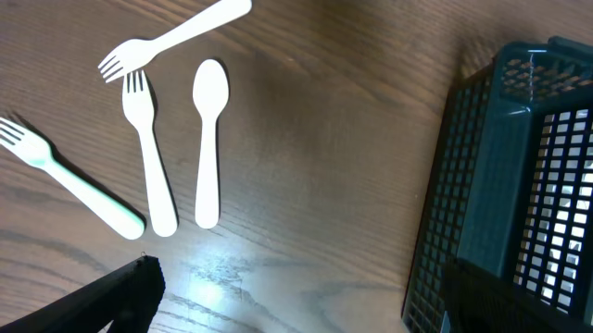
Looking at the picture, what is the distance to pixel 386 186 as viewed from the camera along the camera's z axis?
1.041 feet

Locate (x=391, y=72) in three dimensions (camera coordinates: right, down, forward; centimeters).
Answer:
(9.8, -10.0, 31.8)

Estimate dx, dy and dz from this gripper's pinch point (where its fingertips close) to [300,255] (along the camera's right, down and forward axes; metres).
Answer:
(0.003, 0.057, 0.212)

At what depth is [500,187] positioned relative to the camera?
1.074ft

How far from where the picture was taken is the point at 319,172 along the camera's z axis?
12.19 inches

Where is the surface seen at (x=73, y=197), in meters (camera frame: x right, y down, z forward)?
(-0.214, 0.029, 0.284)

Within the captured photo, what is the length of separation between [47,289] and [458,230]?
1.233ft

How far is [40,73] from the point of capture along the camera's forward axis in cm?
28.1

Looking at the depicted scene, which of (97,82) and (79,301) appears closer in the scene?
(79,301)

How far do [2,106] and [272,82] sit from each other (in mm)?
252

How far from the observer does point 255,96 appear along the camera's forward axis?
303mm

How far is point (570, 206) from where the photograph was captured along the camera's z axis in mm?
276

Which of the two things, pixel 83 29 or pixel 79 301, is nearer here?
pixel 79 301

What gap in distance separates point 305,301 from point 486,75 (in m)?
0.27

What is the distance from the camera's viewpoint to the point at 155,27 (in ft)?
0.96

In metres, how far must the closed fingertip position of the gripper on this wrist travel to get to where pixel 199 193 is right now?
0.22

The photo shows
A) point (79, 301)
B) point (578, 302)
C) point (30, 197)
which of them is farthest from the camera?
point (30, 197)

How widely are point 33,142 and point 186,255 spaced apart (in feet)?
0.57

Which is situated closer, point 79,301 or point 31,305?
point 79,301

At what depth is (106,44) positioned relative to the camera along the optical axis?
0.942ft

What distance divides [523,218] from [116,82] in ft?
1.44

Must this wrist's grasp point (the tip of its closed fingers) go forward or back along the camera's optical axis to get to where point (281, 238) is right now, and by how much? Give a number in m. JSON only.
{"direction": "forward", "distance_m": 0.210}

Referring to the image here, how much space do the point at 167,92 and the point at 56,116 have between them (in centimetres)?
10.5

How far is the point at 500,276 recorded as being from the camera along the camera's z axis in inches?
12.77

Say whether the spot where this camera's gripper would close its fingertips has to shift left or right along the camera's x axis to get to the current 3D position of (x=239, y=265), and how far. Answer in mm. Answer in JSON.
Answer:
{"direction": "left", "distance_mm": 58}

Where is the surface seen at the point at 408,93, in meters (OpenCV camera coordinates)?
(0.117, -0.078, 0.320)

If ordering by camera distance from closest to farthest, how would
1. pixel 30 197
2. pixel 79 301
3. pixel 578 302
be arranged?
pixel 79 301 → pixel 578 302 → pixel 30 197
